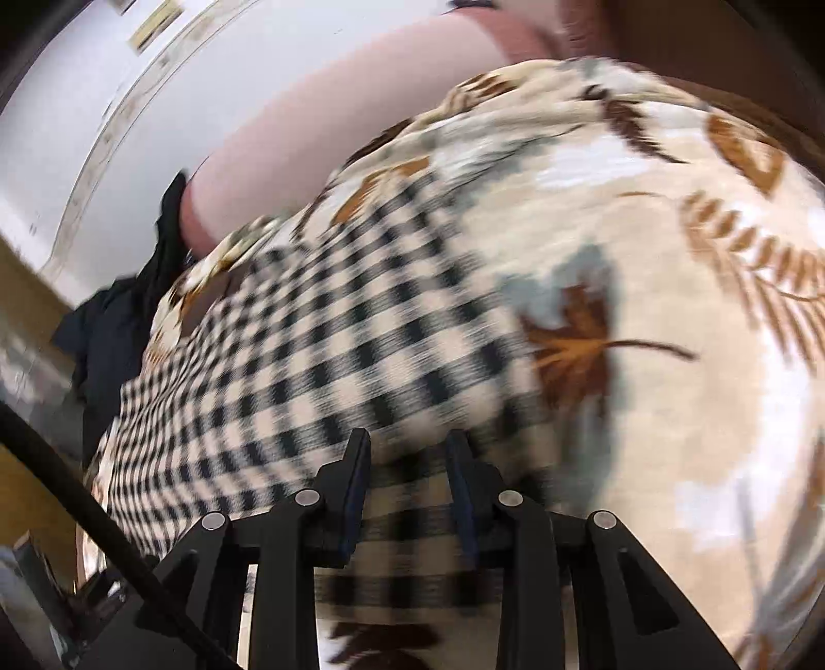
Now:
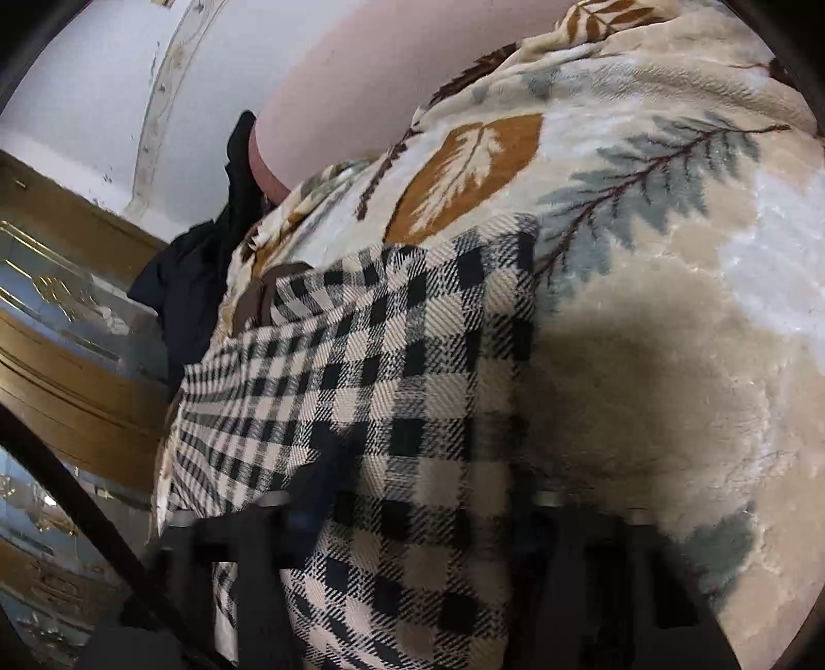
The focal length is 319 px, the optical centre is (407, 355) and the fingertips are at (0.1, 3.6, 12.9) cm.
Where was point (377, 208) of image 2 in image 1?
[313, 231]
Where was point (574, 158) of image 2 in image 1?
[449, 173]
